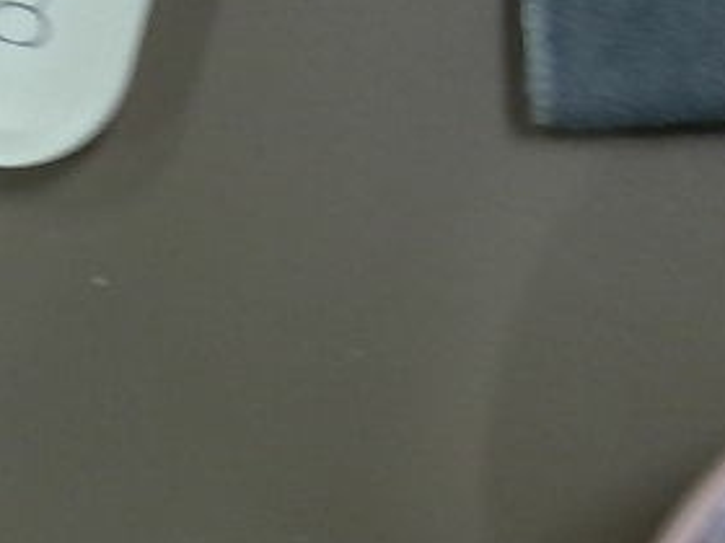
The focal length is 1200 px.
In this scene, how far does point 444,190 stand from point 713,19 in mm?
85

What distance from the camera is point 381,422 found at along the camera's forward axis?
0.33 m

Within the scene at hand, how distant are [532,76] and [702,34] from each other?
0.154 feet

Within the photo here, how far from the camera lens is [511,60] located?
33.3 centimetres

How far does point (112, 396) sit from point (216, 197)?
62 mm

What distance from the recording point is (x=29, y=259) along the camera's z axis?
337 mm

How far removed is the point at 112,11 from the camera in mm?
336

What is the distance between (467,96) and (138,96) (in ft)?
0.31

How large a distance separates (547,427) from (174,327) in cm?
10.6

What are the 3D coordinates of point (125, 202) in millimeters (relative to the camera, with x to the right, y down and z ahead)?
(-67, -19, 336)

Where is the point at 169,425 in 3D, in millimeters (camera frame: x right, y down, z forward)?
(-53, 42, 334)

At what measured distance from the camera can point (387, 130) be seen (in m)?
0.33

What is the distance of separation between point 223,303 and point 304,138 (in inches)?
2.03

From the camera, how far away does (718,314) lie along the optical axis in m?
0.33

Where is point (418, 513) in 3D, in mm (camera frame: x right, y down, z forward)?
(15, 65, 330)

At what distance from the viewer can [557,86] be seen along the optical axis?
31.9 centimetres

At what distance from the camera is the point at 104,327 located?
33.5 cm

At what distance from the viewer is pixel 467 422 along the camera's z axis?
33.0cm
